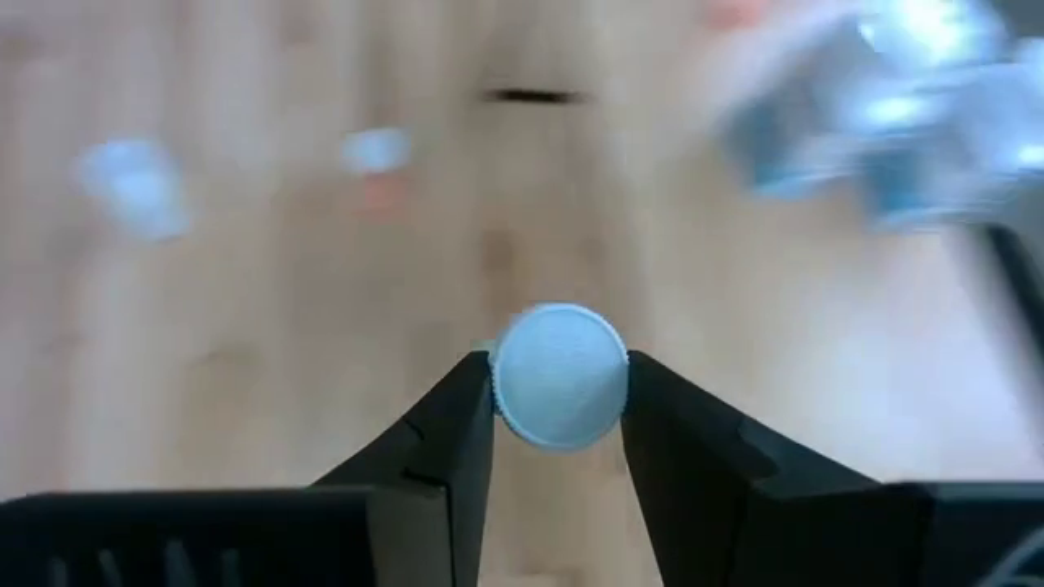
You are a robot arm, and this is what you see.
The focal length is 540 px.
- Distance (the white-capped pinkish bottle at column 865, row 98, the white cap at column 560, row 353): 0.17 m
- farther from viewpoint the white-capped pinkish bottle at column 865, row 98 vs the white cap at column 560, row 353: the white-capped pinkish bottle
